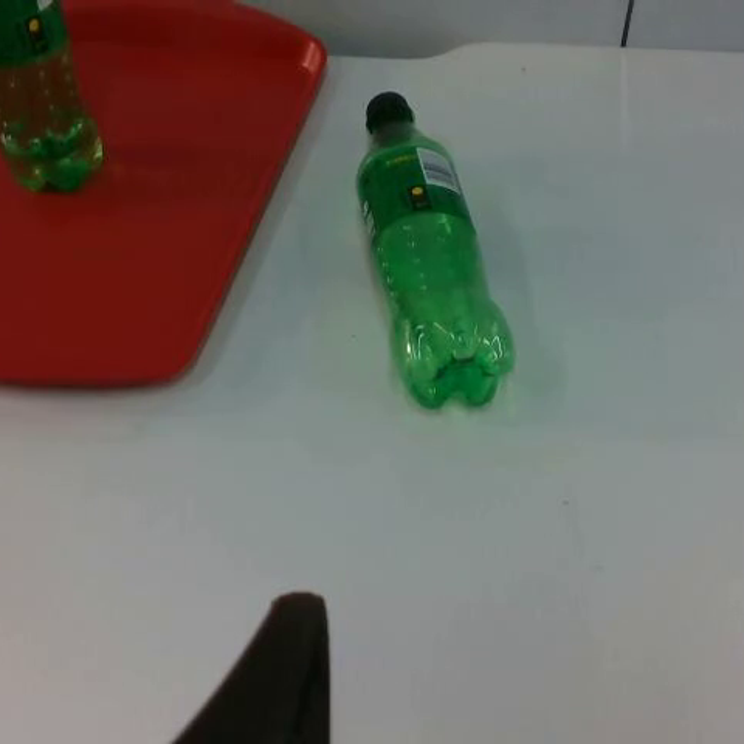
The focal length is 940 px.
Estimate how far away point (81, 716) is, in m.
0.397
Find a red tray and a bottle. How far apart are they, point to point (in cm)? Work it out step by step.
Red tray: at (6, 282), depth ≈ 56.1 cm
Bottle: at (451, 340), depth ≈ 46.5 cm
Gap in the image plane ≈ 25.7 cm
Depth gap = 56.1 - 46.5 = 9.6 cm
Distance = √(gap in the image plane² + depth gap²) = √(25.7² + 9.6²) = 27.4 cm
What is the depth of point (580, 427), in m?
0.486
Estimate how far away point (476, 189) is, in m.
0.610
